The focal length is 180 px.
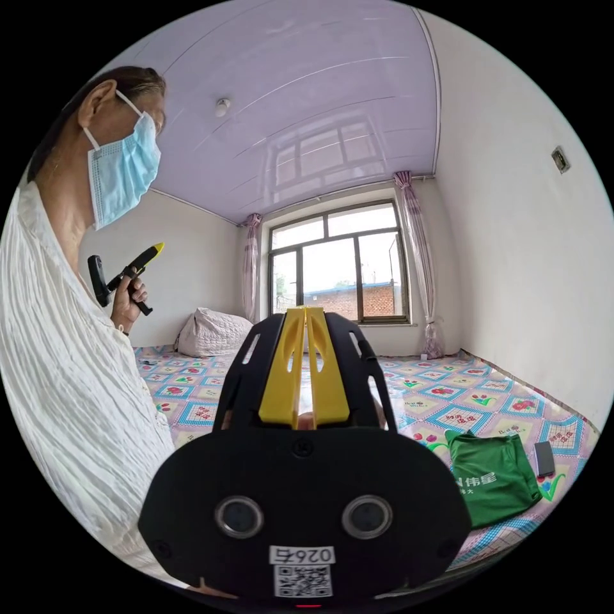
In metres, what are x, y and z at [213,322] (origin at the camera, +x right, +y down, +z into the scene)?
(-1.432, 0.162, 2.505)

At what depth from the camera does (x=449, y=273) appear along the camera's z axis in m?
1.92

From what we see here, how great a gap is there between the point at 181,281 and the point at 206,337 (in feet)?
3.71

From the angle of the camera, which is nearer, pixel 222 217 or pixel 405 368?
pixel 405 368

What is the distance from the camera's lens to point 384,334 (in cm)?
238.4

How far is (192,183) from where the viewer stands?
207.3 cm

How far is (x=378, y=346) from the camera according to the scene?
2.41 m

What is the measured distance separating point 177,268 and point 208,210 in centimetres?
135.4

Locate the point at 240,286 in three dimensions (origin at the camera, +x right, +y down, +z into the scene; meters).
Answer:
(-1.417, -0.520, 3.553)

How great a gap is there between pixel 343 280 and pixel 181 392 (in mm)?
2657

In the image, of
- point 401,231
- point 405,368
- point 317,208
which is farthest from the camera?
point 317,208

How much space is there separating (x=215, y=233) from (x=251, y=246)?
32.03 inches

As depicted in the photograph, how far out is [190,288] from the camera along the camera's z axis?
2739 mm

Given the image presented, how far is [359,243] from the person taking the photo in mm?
2812

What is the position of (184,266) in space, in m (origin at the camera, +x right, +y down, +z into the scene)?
(-2.147, -0.775, 2.633)

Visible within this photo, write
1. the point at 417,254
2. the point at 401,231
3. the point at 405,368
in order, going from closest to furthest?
1. the point at 405,368
2. the point at 417,254
3. the point at 401,231

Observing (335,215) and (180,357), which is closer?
(180,357)

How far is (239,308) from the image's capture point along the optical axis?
3.49 metres

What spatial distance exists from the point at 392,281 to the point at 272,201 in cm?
253.2

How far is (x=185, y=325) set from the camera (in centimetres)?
251.5

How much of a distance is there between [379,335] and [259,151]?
2985 mm

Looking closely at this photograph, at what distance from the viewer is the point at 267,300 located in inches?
138.79

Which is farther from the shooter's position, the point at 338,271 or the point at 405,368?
the point at 338,271
